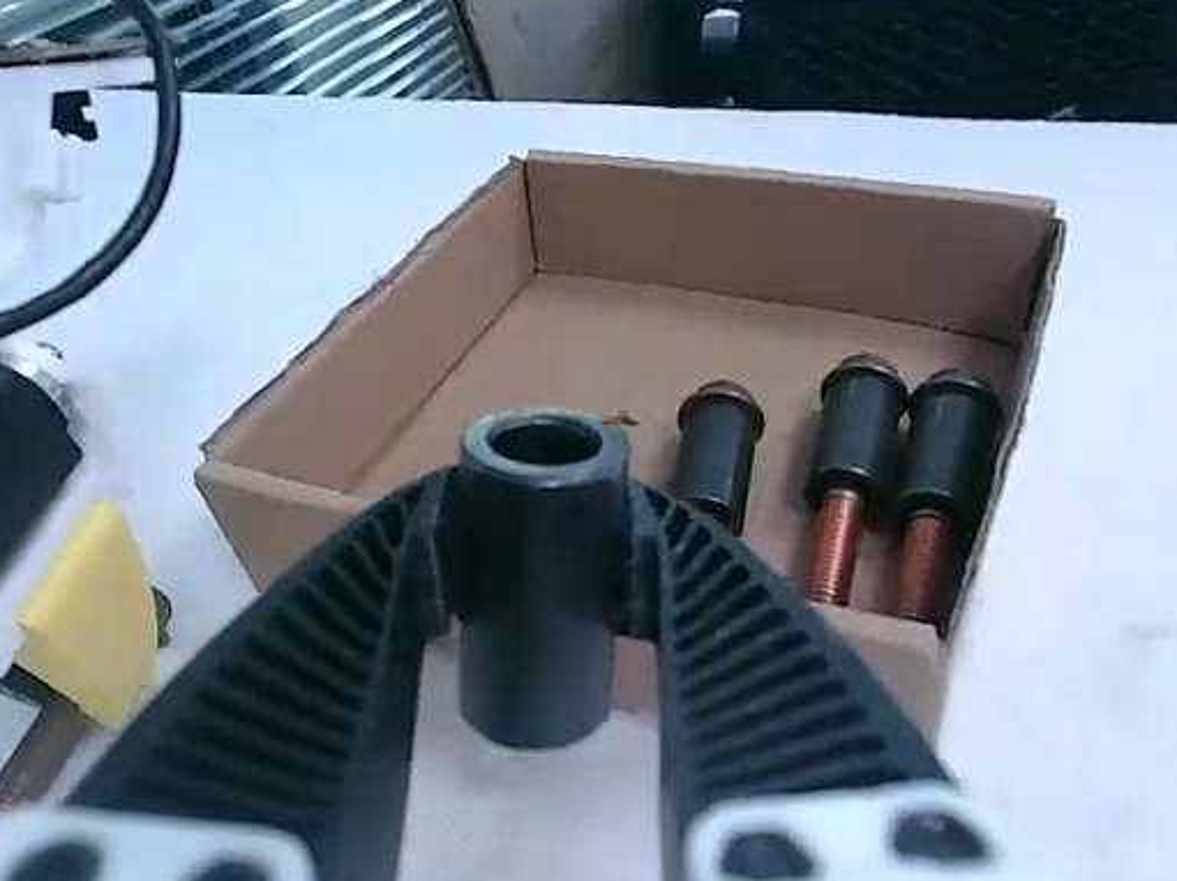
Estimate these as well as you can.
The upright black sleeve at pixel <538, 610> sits 116 mm from the camera.
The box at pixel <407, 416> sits 274 mm from the camera.
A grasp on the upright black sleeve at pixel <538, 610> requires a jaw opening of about 20 mm.
